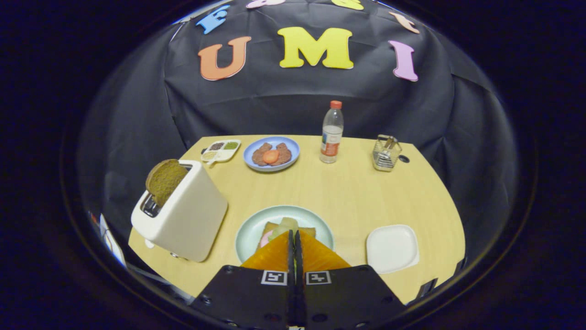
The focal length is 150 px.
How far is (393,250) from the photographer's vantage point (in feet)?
0.755

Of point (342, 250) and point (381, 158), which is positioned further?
point (381, 158)

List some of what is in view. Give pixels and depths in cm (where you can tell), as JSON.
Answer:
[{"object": "green plate", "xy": [249, 233], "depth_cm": 28.8}, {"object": "toaster", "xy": [185, 220], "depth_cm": 19.1}, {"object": "white tray", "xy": [392, 248], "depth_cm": 23.5}, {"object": "bread slice", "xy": [165, 179]}]

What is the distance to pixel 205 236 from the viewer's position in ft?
0.779

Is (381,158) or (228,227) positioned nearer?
(228,227)

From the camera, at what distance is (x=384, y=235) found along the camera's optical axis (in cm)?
26.9

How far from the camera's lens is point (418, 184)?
1.314 ft

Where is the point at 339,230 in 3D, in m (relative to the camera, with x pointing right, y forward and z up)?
(0.099, 0.304, -0.166)

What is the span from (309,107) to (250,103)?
31.1 cm

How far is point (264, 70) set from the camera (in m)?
0.564

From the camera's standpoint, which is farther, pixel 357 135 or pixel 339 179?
pixel 357 135

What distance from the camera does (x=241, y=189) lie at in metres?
0.419

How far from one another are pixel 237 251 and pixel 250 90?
0.775 metres

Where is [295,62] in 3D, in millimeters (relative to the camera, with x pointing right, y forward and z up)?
(-11, 533, 589)

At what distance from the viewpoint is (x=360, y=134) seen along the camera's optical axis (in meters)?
0.780

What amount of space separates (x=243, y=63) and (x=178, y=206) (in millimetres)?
765

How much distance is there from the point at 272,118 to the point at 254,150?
29.3 cm

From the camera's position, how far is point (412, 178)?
16.76 inches
